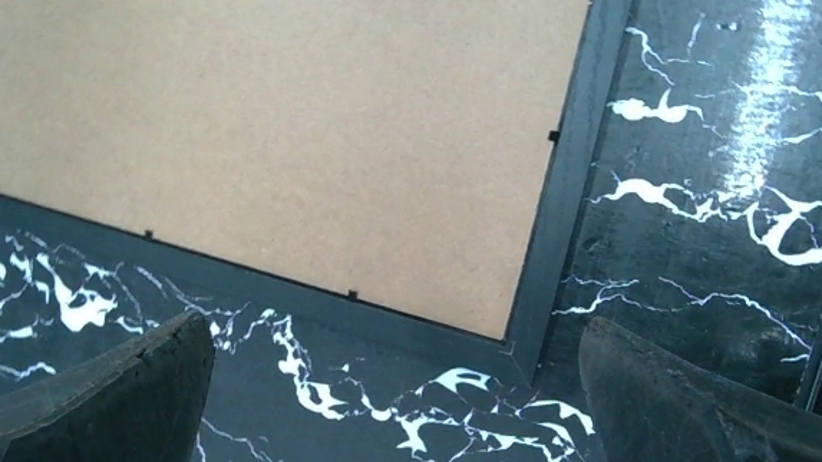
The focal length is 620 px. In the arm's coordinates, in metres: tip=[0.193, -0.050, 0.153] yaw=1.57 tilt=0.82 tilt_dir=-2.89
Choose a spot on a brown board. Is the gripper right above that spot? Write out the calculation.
Brown board: pixel (257, 78)
Spot straight below the gripper: (476, 267)
Error right in the image: about -0.107 m
Error up in the image: about 0.089 m
Image right, in the arm's axes = (cos(yaw), sin(yaw)) = (cos(1.57), sin(1.57)) = (0.001, 1.000)
Image up, in the arm's axes = (-sin(yaw), cos(yaw)) = (-1.000, 0.001)
Move = error right * image right + error up * image up = -0.107 * (0.001, 1.000) + 0.089 * (-1.000, 0.001) = (-0.089, -0.107) m
New position = tip + move = (0.193, -0.050) + (-0.089, -0.107) = (0.104, -0.157) m
Distance to move = sqrt((-0.089)^2 + (-0.107)^2) = 0.139 m
Lined up (within 0.02 m)? 0.139 >= 0.02, so no
